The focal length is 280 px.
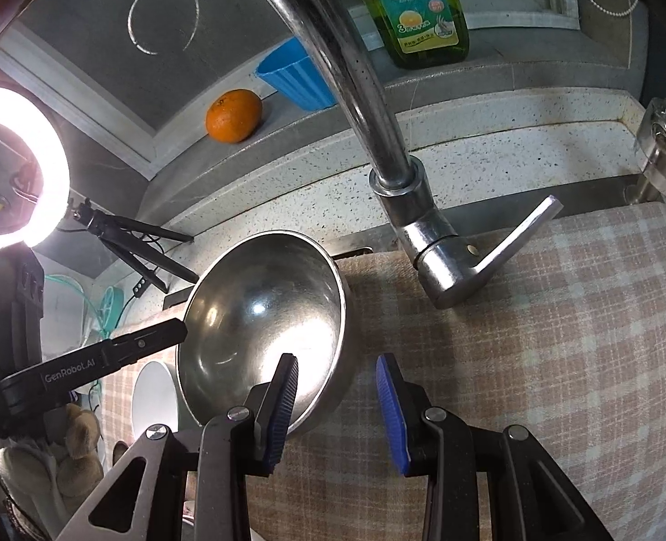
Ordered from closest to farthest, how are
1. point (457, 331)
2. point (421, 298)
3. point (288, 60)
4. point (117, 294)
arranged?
1. point (457, 331)
2. point (421, 298)
3. point (288, 60)
4. point (117, 294)

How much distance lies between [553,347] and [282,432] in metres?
0.175

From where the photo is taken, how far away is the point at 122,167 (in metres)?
0.389

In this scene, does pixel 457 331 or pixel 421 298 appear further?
pixel 421 298

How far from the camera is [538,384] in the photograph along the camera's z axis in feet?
0.441

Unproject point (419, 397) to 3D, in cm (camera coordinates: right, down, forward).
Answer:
(3.1, 4.5, 8.9)

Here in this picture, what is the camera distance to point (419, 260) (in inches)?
6.75

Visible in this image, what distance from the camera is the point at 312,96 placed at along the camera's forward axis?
0.243 meters

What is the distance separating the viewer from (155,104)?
0.328m

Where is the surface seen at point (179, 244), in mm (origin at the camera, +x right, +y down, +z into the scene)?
(-273, -50, 443)

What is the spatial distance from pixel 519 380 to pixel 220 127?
36.9cm

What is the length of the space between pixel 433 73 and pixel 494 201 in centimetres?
14.5

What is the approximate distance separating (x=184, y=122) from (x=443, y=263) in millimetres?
440

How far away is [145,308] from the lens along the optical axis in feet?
1.420

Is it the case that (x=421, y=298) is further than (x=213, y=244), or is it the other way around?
(x=213, y=244)

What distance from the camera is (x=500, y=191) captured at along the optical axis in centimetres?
22.9

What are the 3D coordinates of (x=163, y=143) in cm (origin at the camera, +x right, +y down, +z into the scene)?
(-29.6, -22.9, 39.0)

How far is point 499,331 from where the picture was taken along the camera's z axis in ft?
0.527

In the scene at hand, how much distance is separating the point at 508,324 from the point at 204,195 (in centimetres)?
39.2

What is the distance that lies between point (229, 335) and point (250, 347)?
0.068 ft

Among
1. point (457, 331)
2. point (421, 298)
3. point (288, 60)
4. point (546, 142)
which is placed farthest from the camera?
point (288, 60)

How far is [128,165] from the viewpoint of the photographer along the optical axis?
1.318 feet

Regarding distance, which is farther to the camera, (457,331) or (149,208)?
(149,208)
